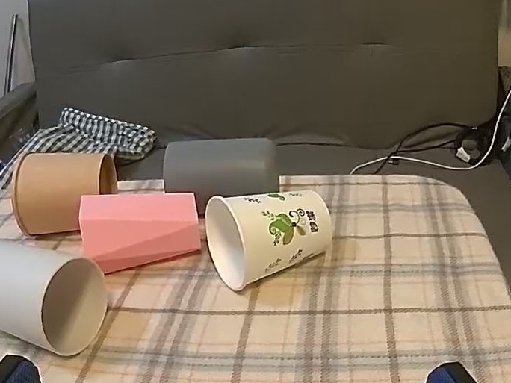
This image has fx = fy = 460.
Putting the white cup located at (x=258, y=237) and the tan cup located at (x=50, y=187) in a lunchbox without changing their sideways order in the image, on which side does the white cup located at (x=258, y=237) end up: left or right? right
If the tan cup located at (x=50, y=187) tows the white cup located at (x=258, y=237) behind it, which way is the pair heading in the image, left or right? left
